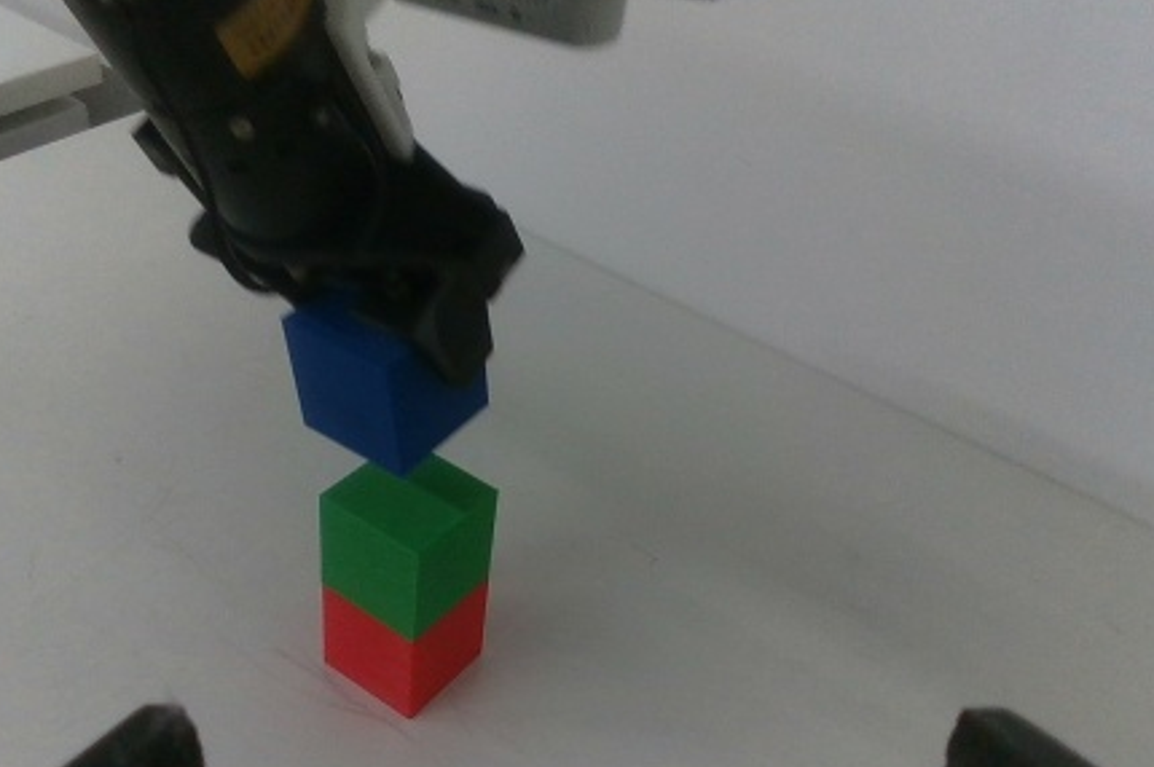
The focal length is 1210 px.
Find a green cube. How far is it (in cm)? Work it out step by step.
Location: (403, 526)
Edge pixels: (332, 485), (480, 583)
Size in pixels = √((480 - 332)² + (583 - 485)²) = 178 px
True size ≈ 7.4 cm
Depth = focal length · true size / size in pixels = 1210 · 7.4 / 178 = 50.3 cm
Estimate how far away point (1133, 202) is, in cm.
60.6
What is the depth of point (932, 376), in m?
0.721
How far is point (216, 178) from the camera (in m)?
0.317
